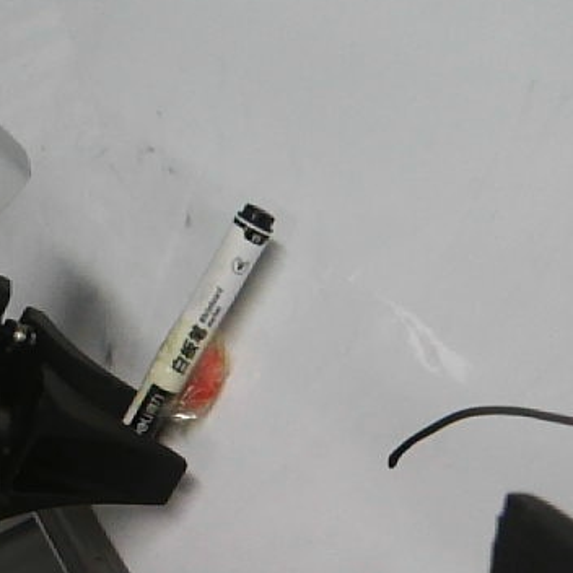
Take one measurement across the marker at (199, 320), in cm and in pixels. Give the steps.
True size ~ 1.5 cm
Edge pixels: (182, 311), (216, 330)
Size in the image = sqrt((216 - 182)**2 + (330 - 311)**2) = 39 px
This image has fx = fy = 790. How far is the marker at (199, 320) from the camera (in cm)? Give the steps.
Depth = focal length * true size / size in the image = 790 * 1.5 / 39 = 30.4 cm
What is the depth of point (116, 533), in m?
0.35
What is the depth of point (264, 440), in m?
0.31
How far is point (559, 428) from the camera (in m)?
0.23
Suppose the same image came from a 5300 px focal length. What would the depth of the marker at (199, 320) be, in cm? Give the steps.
Depth = focal length * true size / size in the image = 5300 * 1.5 / 39 = 203.8 cm
